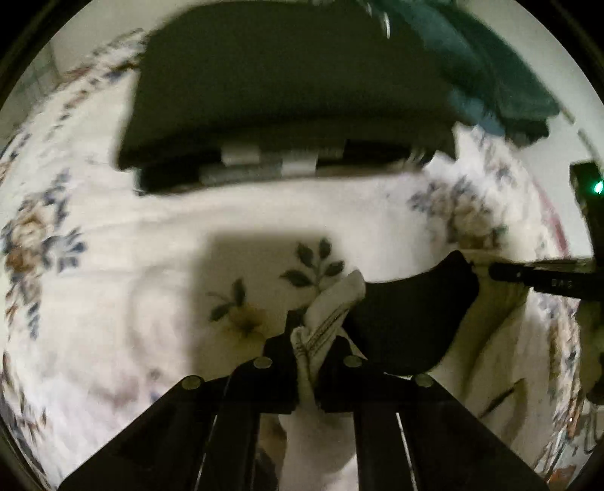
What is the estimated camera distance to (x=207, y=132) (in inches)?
4.88

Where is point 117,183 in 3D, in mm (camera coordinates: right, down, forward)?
(-194, -75, 175)

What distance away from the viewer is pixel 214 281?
0.168 metres

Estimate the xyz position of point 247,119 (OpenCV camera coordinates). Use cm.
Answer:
(-3.6, -8.6, 12.7)

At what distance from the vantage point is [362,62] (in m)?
0.128

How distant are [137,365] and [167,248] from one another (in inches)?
3.86

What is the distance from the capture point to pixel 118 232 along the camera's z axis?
161mm

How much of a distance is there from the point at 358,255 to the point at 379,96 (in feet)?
0.452

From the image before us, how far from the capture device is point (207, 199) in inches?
7.65

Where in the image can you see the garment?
(332, 302)

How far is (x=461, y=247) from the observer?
0.780ft

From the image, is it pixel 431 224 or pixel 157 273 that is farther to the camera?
pixel 431 224

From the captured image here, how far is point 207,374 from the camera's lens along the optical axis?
139 mm

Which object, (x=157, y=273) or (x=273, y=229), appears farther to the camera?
(x=273, y=229)

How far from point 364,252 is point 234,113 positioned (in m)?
0.156

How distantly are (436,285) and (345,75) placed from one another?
0.607 ft

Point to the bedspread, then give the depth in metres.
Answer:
[113, 246], 0.155 metres

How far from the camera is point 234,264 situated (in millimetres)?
177

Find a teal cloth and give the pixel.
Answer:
(491, 68)

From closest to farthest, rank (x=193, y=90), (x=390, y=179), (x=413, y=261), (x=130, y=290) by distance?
(x=193, y=90) < (x=130, y=290) < (x=413, y=261) < (x=390, y=179)
